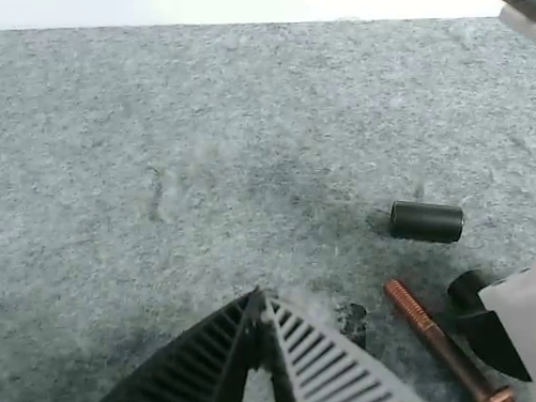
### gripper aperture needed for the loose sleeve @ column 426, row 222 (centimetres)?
The real-world width of the loose sleeve @ column 426, row 222 is close to 2cm.

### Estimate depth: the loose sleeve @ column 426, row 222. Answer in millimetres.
The camera sees the loose sleeve @ column 426, row 222 at a depth of 239mm.

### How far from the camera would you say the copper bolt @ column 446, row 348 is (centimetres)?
Measured from the camera, the copper bolt @ column 446, row 348 is 20cm away.

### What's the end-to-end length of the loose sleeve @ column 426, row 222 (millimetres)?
Physically, the loose sleeve @ column 426, row 222 is about 35mm in length.

